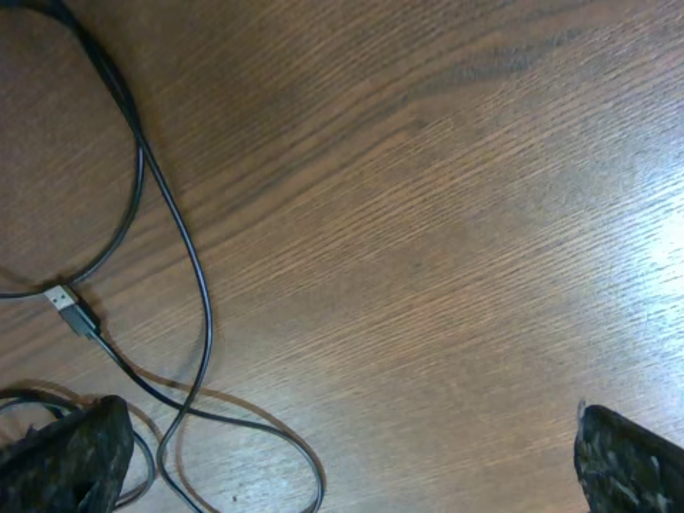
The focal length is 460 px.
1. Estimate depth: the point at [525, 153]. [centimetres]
It's roughly 18.4 centimetres from the lens.
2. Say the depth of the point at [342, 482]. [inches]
Looks like 10.9 inches.
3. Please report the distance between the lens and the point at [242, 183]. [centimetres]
It's roughly 21.1 centimetres from the lens.
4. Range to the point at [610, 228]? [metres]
Maybe 0.190 metres.
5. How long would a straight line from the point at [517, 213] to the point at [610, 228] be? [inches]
I get 1.5 inches.
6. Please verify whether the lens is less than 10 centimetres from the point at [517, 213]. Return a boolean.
false
